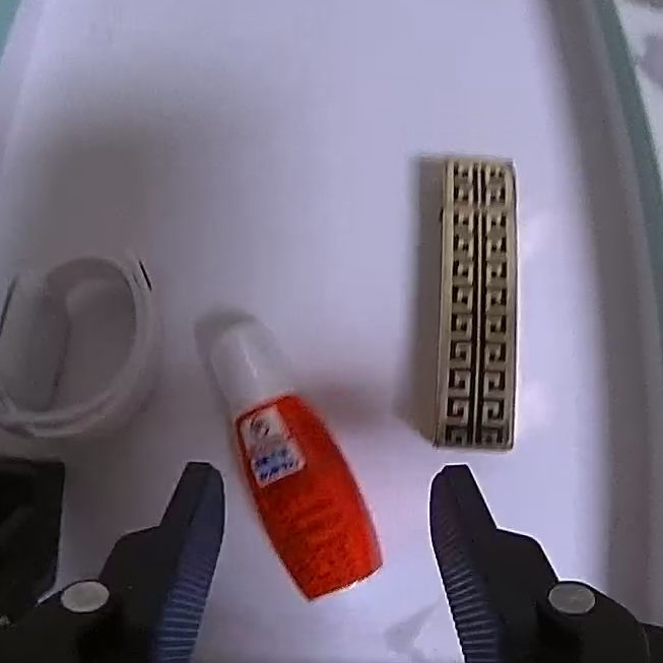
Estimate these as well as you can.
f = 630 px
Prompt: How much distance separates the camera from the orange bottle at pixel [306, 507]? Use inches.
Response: I'd say 5.9 in.

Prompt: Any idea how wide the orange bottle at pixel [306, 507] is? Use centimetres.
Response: Probably around 2.6 cm.

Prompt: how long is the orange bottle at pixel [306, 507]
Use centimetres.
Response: Best guess, 7.6 cm.

